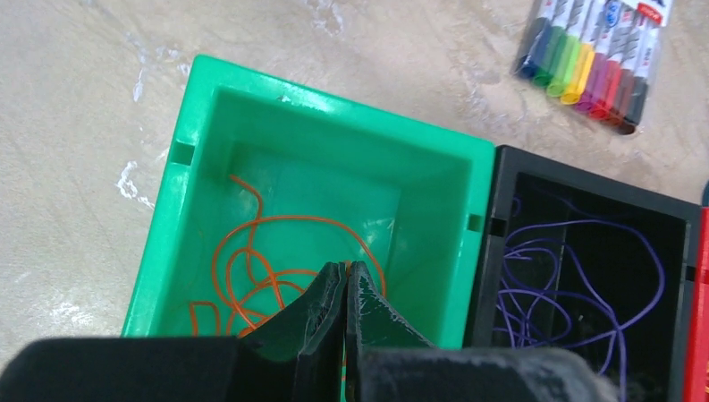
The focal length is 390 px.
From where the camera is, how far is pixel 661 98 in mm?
286

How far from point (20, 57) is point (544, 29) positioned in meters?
0.294

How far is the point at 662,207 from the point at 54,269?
0.967ft

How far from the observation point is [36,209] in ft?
0.615

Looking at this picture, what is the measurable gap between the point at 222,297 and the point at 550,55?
249 mm

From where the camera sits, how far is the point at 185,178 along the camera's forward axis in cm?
12.9

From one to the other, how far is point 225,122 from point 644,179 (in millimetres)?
294

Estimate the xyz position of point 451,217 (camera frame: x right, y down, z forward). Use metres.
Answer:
(0.041, 0.007, 0.160)

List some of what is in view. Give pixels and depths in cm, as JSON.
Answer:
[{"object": "green bin", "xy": [206, 87], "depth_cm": 13.2}]

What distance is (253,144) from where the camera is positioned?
204 mm

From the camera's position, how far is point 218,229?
0.202 meters

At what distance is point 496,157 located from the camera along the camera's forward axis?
0.521 feet

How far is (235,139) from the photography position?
0.656 ft

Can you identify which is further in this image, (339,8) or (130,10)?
(339,8)

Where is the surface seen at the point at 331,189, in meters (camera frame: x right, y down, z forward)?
(-0.013, -0.006, 0.218)

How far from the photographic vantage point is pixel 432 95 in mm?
240

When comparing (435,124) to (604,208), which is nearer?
(604,208)

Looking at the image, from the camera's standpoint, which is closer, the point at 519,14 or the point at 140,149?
the point at 140,149
